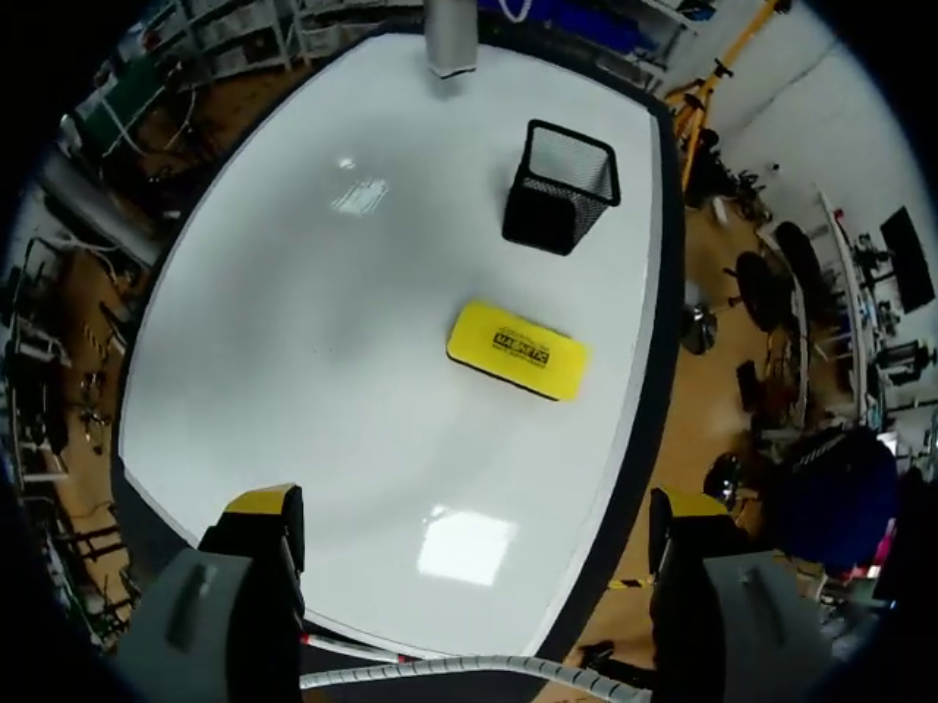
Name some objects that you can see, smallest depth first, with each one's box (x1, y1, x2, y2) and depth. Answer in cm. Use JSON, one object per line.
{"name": "yellow magnetic whiteboard eraser", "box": [447, 302, 589, 400], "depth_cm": 23.9}
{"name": "black mesh pen holder", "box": [503, 120, 621, 255], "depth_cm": 24.6}

